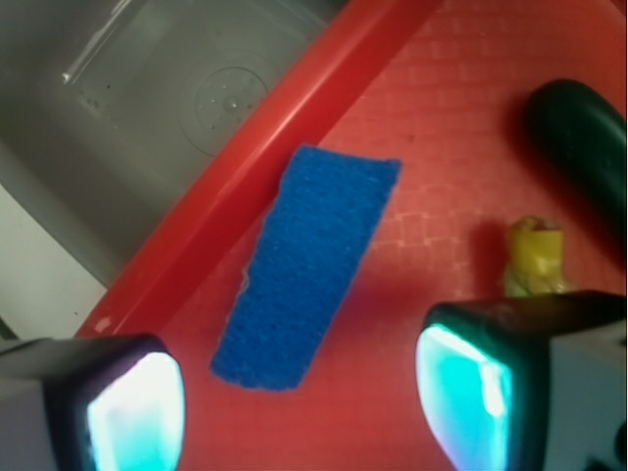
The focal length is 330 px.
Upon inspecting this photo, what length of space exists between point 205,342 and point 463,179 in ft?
0.350

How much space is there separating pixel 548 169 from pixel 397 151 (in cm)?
5.3

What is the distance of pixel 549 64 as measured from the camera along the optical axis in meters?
0.106

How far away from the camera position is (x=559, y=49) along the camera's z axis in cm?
10.6

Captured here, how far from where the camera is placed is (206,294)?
0.378 ft

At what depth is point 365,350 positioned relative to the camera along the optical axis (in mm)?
111

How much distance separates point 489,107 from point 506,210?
36 millimetres

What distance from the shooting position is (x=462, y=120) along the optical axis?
4.28 inches

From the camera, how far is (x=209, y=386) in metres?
0.114

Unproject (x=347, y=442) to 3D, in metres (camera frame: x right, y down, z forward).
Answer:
(0.018, 0.071, 0.111)

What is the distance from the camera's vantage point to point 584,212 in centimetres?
10.4

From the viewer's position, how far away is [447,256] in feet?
0.357

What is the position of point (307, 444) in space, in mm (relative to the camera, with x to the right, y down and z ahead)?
(3, 73, 112)

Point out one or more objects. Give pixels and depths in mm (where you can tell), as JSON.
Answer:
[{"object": "red tray", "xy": [442, 89], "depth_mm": 109}, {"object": "blue sponge", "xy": [305, 265]}]
